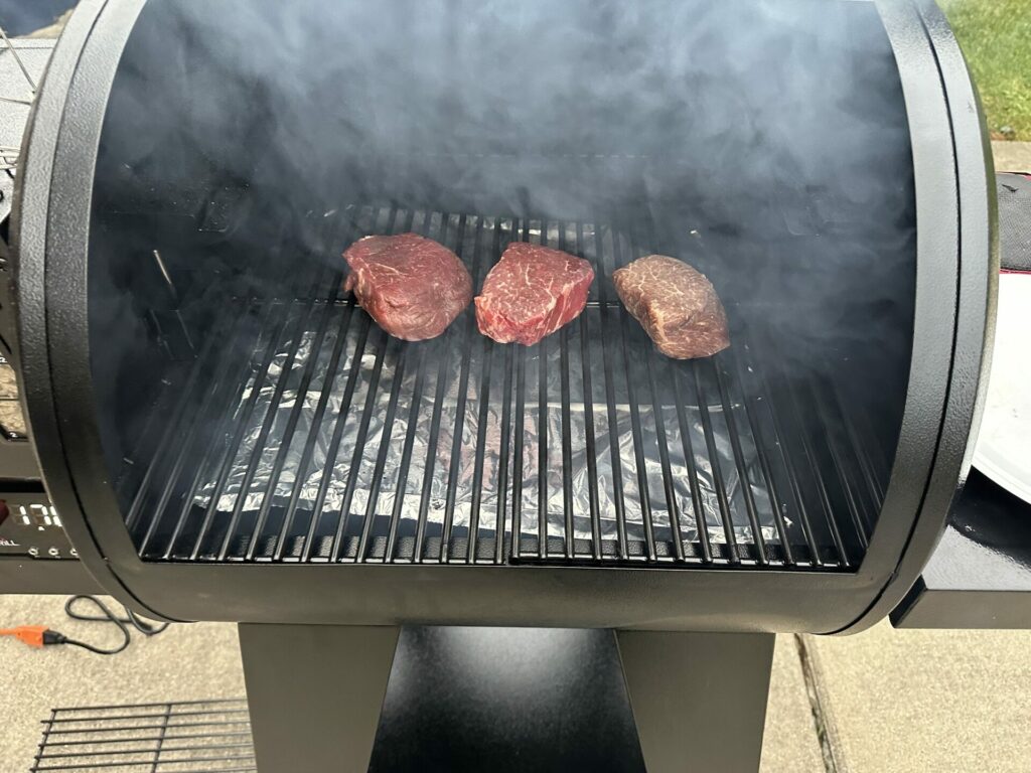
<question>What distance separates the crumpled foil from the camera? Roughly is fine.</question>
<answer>28in.</answer>
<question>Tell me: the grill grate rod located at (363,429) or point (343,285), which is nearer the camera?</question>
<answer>The grill grate rod located at (363,429).</answer>
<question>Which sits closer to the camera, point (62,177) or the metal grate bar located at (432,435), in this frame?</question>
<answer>Point (62,177).</answer>
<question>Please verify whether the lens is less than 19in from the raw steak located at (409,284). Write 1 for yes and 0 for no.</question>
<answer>0</answer>
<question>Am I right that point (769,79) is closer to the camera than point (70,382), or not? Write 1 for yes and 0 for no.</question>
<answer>0</answer>
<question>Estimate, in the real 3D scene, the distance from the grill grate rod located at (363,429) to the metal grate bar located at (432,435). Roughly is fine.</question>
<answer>2in.</answer>
